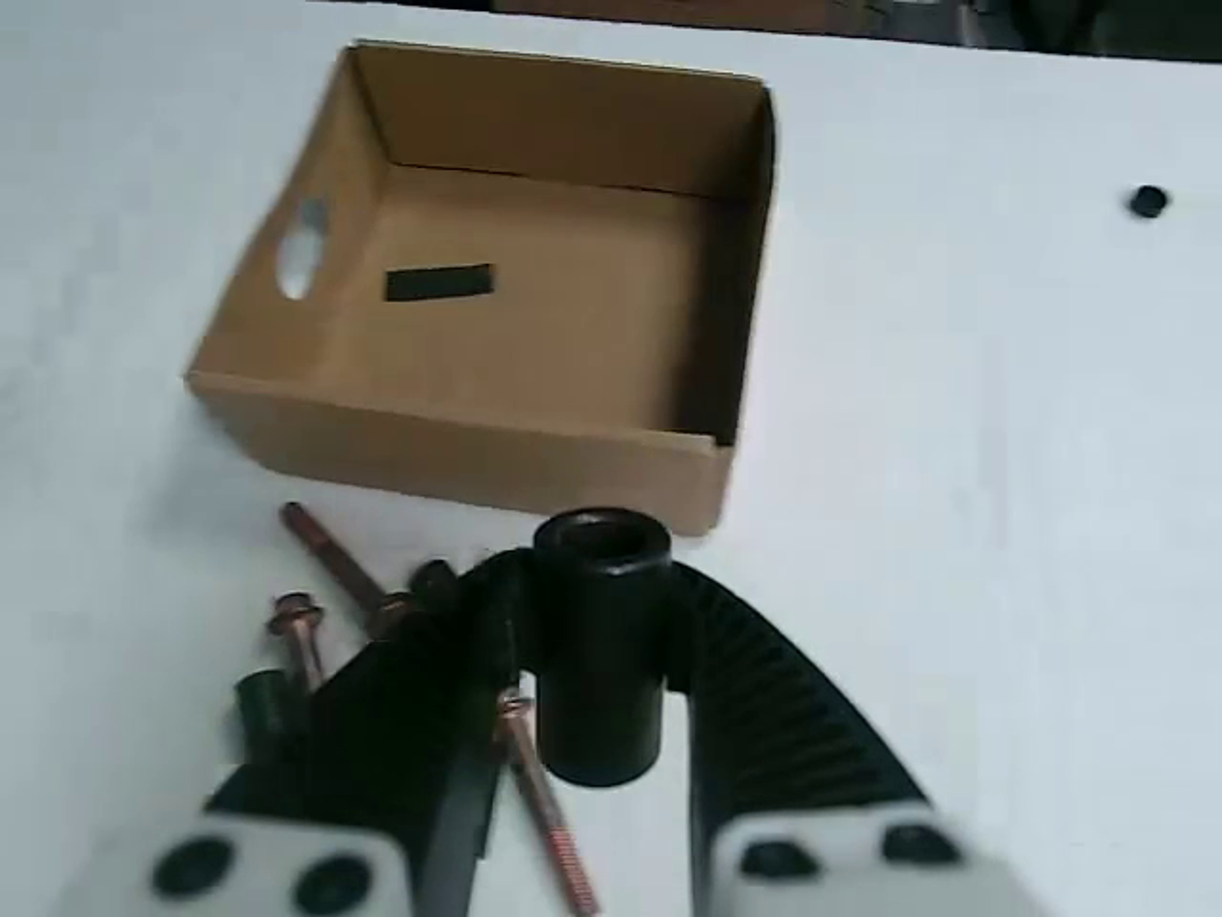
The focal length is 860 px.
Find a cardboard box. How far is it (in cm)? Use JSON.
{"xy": [608, 186], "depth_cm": 41.3}
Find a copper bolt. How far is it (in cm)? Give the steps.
Location: (294, 612)
Endpoints: (294, 593), (296, 677)
Size in the image = √((296 - 294)² + (677 - 593)²) = 84 px
Physical size ≈ 3.0 cm
Depth = focal length × physical size / size in the image = 860 × 3.0 / 84 = 30.7 cm
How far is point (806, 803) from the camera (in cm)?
8.4
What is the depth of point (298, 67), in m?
0.466
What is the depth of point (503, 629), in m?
0.119
